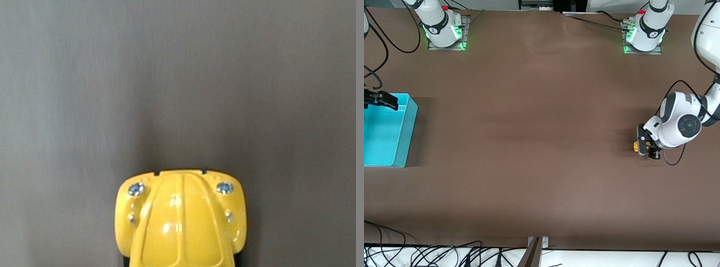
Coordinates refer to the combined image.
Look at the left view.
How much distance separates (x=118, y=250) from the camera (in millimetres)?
157

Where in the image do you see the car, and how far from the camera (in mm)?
(181, 240), 132 mm

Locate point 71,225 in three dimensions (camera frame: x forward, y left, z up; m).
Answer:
(0.156, 0.041, -0.036)

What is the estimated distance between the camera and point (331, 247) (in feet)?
0.518

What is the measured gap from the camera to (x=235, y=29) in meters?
0.152

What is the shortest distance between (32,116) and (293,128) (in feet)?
0.321

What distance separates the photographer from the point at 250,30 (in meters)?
0.152

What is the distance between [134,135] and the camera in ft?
0.505

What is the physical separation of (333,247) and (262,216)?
3.3 centimetres

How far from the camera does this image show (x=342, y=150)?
0.510ft

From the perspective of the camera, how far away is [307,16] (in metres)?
0.152

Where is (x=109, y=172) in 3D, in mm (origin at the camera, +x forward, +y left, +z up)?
(155, 26, -15)

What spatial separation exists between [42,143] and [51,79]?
0.024m

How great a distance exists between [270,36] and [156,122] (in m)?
0.053

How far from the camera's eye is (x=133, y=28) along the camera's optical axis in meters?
0.152
